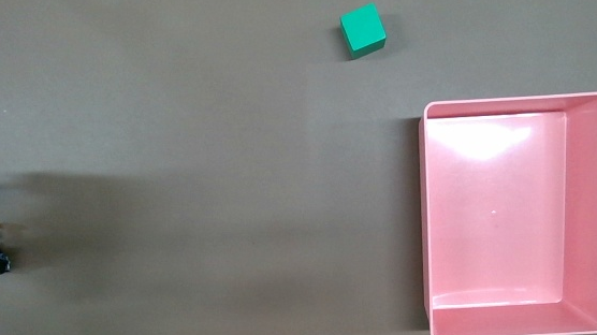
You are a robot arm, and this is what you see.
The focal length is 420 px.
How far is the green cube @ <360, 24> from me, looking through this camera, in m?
It's 0.556 m away.
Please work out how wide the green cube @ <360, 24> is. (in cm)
I'd put it at 5.2 cm.
